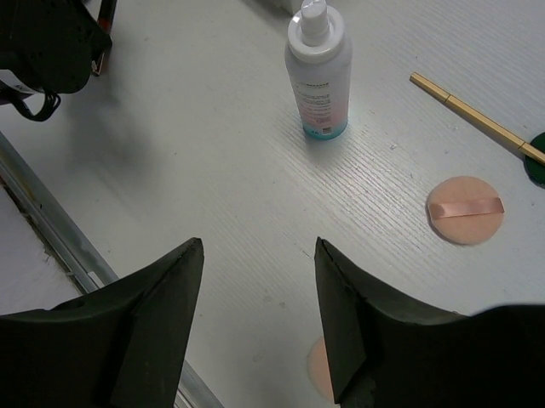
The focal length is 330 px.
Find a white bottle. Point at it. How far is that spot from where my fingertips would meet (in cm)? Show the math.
Where the fingertips would meet: pixel (258, 246), depth ≈ 14.9 cm
White bottle: pixel (318, 48), depth ≈ 19.4 cm
Ahead = object depth − fingertip depth = 19.4 − 14.9 = 4.5 cm
Right of the fingertips ≈ 3.3 cm
Down from the fingertips ≈ -11.1 cm
Straight-line distance = √(ahead² + right² + down²) = √(4.5² + 3.3² + (-11.1)²) = 12.4 cm
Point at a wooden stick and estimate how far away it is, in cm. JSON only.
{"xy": [473, 116], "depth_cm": 29.7}
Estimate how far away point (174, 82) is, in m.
0.366
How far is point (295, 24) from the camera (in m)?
0.198
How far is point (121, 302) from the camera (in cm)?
7.8
